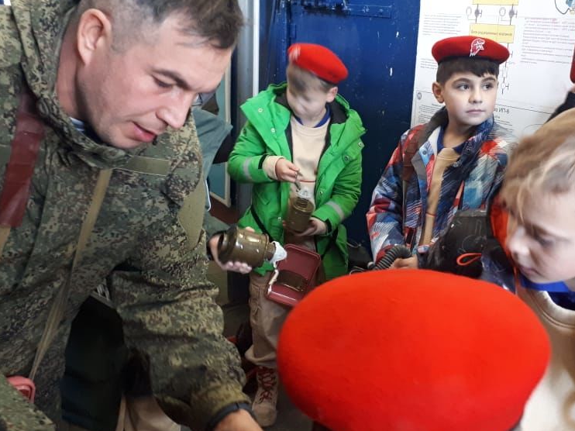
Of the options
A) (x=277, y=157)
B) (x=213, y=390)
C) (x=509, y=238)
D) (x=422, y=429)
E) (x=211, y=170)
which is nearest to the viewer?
(x=422, y=429)

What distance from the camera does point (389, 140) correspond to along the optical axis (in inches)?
130

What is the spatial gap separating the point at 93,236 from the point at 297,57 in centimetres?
162

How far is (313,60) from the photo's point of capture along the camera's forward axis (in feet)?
9.08

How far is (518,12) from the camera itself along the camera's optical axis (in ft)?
7.96

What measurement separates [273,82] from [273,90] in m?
1.15

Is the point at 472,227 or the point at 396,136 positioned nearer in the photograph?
the point at 472,227

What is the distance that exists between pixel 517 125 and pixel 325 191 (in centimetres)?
91

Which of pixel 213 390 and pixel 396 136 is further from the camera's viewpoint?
pixel 396 136

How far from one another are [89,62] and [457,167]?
130cm

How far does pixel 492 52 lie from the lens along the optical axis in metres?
2.15

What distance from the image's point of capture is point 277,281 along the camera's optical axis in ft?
9.18

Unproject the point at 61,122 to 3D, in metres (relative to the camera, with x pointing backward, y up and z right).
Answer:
(-1.27, 0.18, -0.44)

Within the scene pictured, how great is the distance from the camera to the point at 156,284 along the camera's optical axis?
5.21 feet

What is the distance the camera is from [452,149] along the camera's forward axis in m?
2.19

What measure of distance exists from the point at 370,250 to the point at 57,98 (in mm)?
2263

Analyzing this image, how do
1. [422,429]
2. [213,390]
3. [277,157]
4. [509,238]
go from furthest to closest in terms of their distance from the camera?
[277,157] > [213,390] > [509,238] > [422,429]

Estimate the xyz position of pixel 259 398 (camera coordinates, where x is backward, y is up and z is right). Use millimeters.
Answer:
(-2937, -853, -128)

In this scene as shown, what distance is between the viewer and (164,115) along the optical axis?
51.6 inches

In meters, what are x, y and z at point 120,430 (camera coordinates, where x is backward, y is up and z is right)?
(-1.83, -0.61, -0.47)

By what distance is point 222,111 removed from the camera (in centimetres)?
444

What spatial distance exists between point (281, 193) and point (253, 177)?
16 centimetres

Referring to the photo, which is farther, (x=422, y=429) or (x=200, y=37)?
(x=200, y=37)
